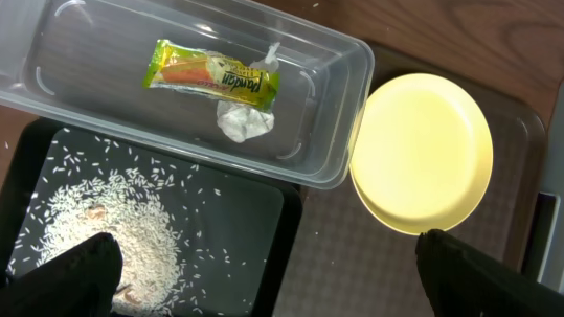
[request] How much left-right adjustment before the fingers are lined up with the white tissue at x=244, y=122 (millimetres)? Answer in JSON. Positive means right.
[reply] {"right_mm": -22}
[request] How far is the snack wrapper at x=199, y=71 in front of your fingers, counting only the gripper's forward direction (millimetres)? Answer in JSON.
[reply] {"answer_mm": 258}
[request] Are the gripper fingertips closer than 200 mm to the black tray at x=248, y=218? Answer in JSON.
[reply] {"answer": false}
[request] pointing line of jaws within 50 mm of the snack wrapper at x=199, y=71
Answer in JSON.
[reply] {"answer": false}
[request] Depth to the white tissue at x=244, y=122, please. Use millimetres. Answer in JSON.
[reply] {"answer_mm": 342}
